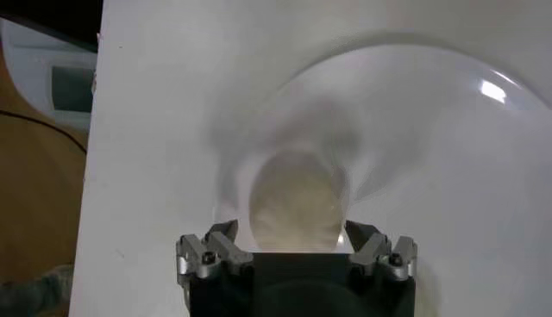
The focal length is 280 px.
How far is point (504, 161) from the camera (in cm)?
24.5
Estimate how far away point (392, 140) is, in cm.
25.2
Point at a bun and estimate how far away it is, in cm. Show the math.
Location: (297, 206)
Endpoints: (248, 201), (348, 201)
Size in pixels = 348 − 248 = 100 px
Real size ≈ 9.0 cm
Depth = focal length × real size ÷ size in pixels = 280 × 9.0 ÷ 100 = 25.2 cm
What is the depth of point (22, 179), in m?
1.069
